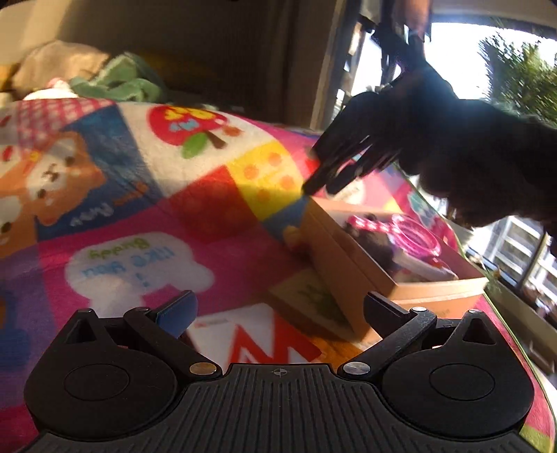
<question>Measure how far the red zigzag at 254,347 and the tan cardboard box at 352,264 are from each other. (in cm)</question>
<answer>The distance is about 12.8 centimeters.</answer>
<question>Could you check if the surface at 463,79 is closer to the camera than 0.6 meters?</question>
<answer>No.</answer>
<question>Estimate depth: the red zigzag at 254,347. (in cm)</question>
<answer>Roughly 17.5 centimeters.</answer>
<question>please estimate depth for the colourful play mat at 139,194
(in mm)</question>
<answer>Approximately 326 millimeters.</answer>
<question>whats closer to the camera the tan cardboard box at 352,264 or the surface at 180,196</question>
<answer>The tan cardboard box at 352,264 is nearer.</answer>
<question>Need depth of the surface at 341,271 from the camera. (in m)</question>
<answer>Approximately 0.266 meters.</answer>
